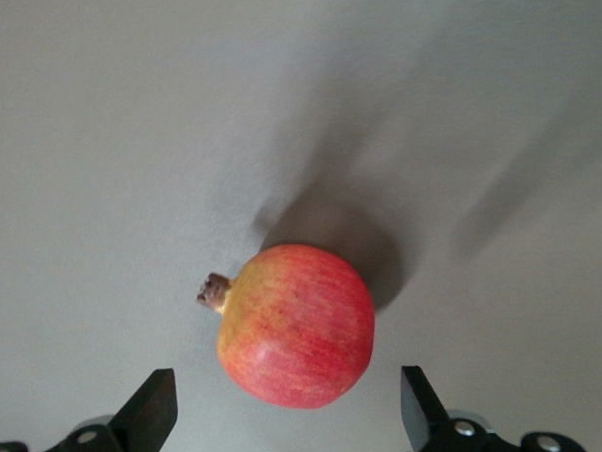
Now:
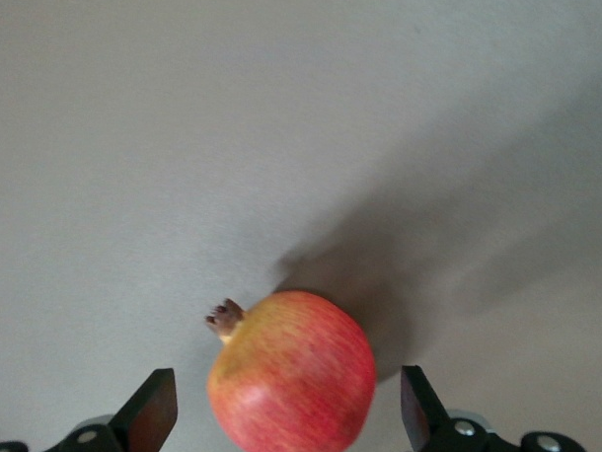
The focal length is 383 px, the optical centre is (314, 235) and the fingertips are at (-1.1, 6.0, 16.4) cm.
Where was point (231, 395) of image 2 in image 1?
[236, 358]
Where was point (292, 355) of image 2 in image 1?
[278, 306]
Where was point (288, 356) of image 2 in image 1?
[275, 308]
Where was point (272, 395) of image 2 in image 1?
[271, 347]
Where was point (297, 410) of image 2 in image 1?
[298, 353]
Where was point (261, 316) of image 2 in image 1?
[243, 279]
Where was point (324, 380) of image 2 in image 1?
[315, 320]
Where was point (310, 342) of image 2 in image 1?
[293, 290]
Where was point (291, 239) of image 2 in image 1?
[258, 198]
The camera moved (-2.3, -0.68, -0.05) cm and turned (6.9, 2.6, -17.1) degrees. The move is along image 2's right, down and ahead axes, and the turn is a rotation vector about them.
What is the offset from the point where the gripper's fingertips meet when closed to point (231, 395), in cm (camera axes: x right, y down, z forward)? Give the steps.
Match in image 1: (236, 358)
Lens distortion: small
With the camera's turn undone = (236, 358) rotated by (-6.9, -2.6, 17.1) degrees = (172, 379)
Disparity in x = 172 - 231 = -59 px
Pixels from centre = 172 - 314 = -142 px
Depth = (focal length * move right - pixels from centre * move ahead) / disparity = (383 * (-2.3) - (-142) * (-0.05)) / (-59) = (-880.9 - 7.1) / (-59) = -888 / (-59) = 15.1 cm
Right of the camera = (x - centre x) * depth / focal length = (231 - 314) * 15.1 / 383 = -3.3 cm
Down from the camera = (y - centre y) * depth / focal length = (395 - 235) * 15.1 / 383 = 6.3 cm
Offset = (right, down, depth) - fingertips = (-3.3, 6.3, 15.1) - (-1.1, 6.0, 16.4) = (-2.2, 0.3, -1.3) cm
Between the fingers? maybe
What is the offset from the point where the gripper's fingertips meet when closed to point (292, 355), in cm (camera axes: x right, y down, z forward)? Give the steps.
Match in image 1: (278, 306)
Lens distortion: small
With the camera's turn undone = (278, 306) rotated by (-6.9, -2.6, 17.1) degrees = (232, 338)
Disparity in x = 232 - 292 = -60 px
Pixels from centre = 232 - 314 = -82 px
Depth = (focal length * move right - pixels from centre * move ahead) / disparity = (383 * (-2.3) - (-82) * (-0.05)) / (-60) = (-880.9 - 4.1) / (-60) = -885 / (-60) = 14.8 cm
Right of the camera = (x - centre x) * depth / focal length = (292 - 314) * 14.8 / 383 = -0.9 cm
Down from the camera = (y - centre y) * depth / focal length = (355 - 235) * 14.8 / 383 = 4.6 cm
Offset = (right, down, depth) - fingertips = (-0.9, 4.6, 14.8) - (-1.1, 6.0, 16.4) = (0.2, -1.4, -1.6) cm
Between the fingers? maybe
